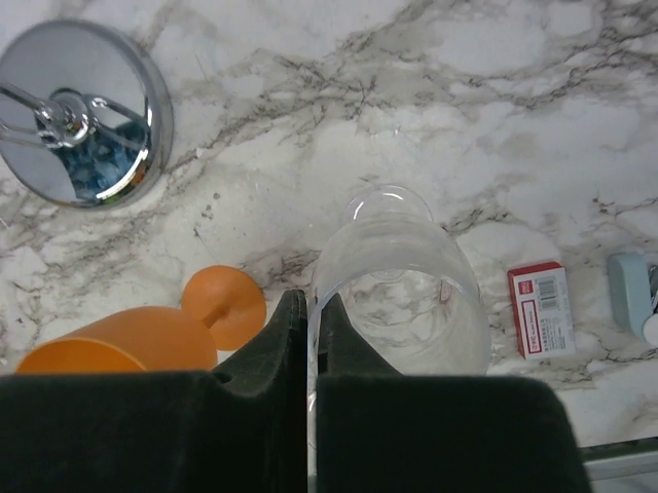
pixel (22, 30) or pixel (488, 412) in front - Pixel (488, 412).
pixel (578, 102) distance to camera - 0.288 metres.
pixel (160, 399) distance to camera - 0.032 metres.
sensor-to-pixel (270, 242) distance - 0.329 metres.
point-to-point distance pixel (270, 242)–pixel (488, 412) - 0.305 metres.
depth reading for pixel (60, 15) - 0.316 metres.
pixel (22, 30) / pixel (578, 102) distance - 0.435 metres.
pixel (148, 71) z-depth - 0.307 metres.
